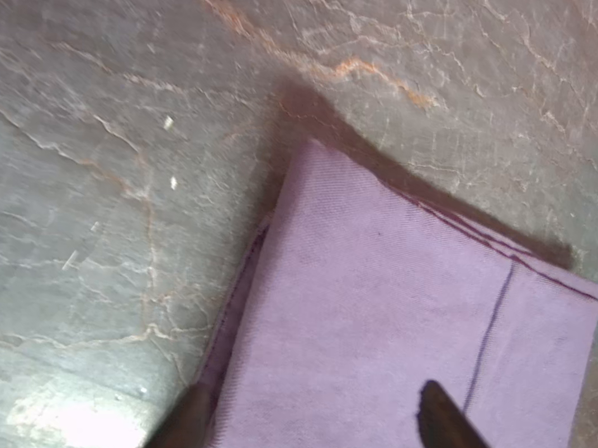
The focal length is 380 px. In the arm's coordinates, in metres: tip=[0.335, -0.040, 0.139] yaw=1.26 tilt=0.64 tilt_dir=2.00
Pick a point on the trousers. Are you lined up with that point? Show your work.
Trousers: pixel (361, 320)
Where the gripper would land, going straight down: (201, 275)
Offset right in the picture ≈ 0.085 m
Offset up in the picture ≈ -0.030 m
Picture right, in the arm's axes = (cos(yaw), sin(yaw)) = (cos(1.26), sin(1.26)) = (0.306, 0.952)
Picture up, in the arm's axes = (-sin(yaw), cos(yaw)) = (-0.952, 0.306)
Move = offset right × picture right + offset up × picture up = 0.085 × (0.306, 0.952) + (-0.030) × (-0.952, 0.306) = (0.055, 0.072) m
New position = tip + move = (0.335, -0.040) + (0.055, 0.072) = (0.390, 0.032) m
Distance to move = √(0.055² + 0.072²) = 0.091 m
Lined up (within 0.02 m)? 0.091 ≥ 0.02, so no
